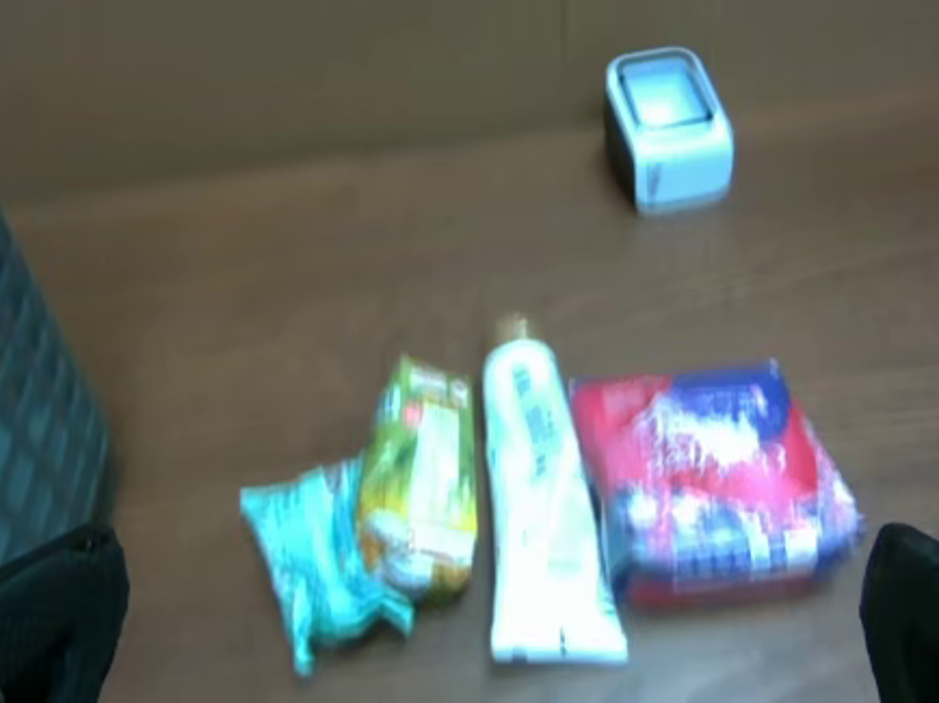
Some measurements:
<question>gripper pushed 9 centimeters where it points... still short of the white tube at pixel column 557, row 626? True or false?</question>
<answer>true</answer>
<question>So how far away from us is the teal packet at pixel column 336, row 598 in this picture? Report lengths in cm. Leave out the unit.</question>
<answer>37</answer>
<question>What is the vertical displacement of the teal packet at pixel column 336, row 598 from the gripper axis in the tool frame? Report lengths in cm. Leave out the unit. Positive means up.</question>
<answer>-22</answer>
